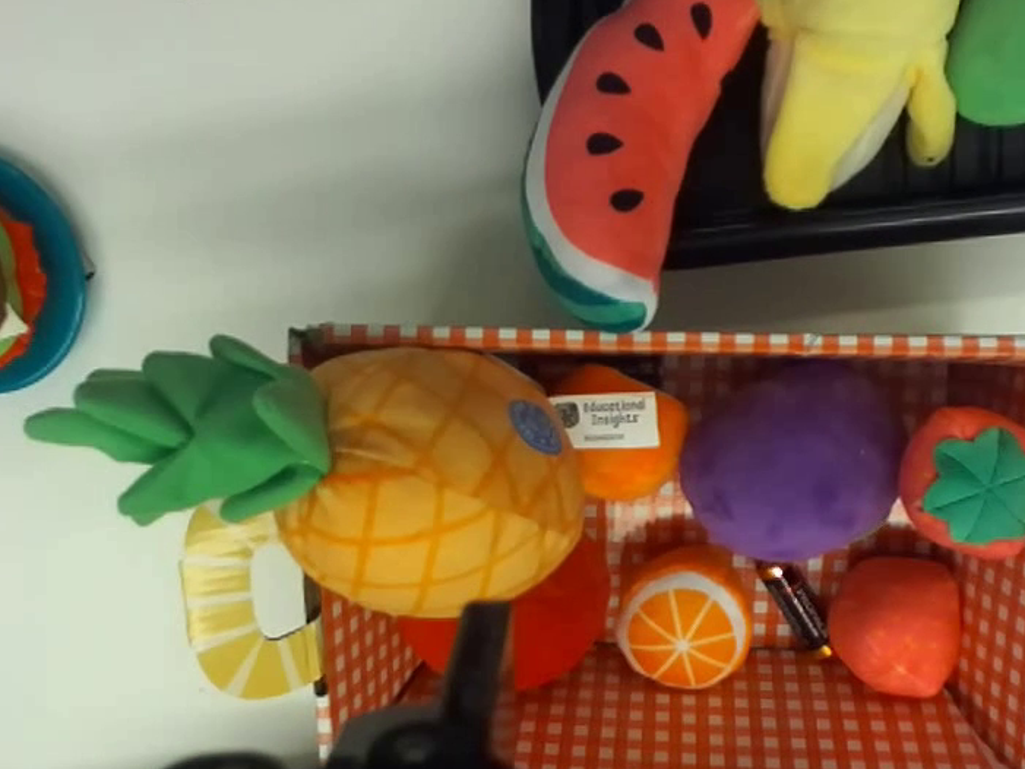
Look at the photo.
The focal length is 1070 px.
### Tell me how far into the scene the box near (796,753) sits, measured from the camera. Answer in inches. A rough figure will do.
It's 16 in away.

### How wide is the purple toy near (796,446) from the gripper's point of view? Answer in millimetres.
Approximately 79 mm.

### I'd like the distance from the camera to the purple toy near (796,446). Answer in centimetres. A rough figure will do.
The purple toy near (796,446) sits about 37 cm away.

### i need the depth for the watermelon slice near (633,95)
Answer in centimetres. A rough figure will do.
It's about 33 cm away.

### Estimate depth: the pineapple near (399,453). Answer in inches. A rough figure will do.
Looks like 12 in.

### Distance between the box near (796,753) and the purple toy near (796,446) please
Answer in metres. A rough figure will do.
Straight line: 0.12 m.

